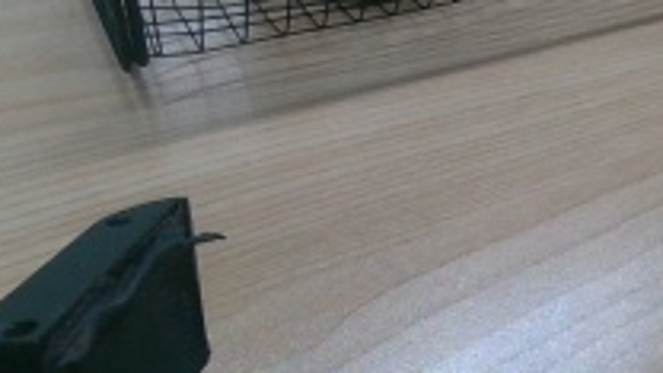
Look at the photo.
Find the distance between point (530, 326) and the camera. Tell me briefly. I'd estimate 0.17 meters.
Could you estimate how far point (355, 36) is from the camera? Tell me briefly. The camera is 0.24 meters from point (355, 36).
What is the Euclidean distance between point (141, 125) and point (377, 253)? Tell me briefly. That's roughly 0.08 meters.
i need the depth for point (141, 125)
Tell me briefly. 0.21 meters.
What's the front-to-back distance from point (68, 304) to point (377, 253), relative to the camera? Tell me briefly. By about 0.10 meters.
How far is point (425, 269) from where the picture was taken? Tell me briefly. About 0.18 meters.
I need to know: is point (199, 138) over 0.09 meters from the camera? Yes.
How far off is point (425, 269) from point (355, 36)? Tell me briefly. Straight line: 0.10 meters.
